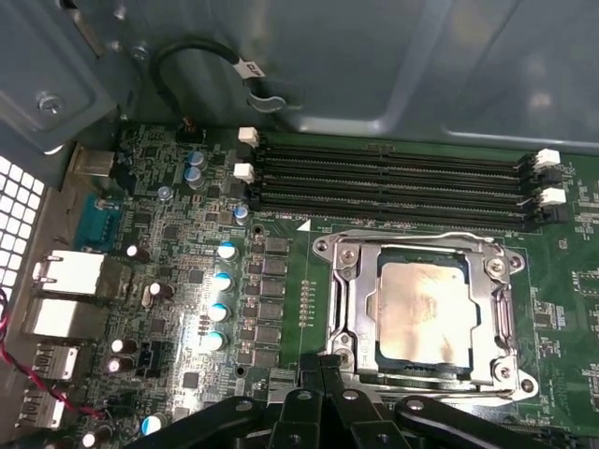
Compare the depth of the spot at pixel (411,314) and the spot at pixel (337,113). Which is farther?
the spot at pixel (337,113)

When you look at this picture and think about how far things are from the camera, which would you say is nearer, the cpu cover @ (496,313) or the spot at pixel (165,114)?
the cpu cover @ (496,313)

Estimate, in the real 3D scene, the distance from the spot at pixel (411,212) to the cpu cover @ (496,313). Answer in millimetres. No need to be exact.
approx. 60 millimeters

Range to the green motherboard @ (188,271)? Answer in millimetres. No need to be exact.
approx. 178 millimeters

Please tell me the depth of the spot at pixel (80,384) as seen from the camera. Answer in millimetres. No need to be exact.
approx. 156 millimeters

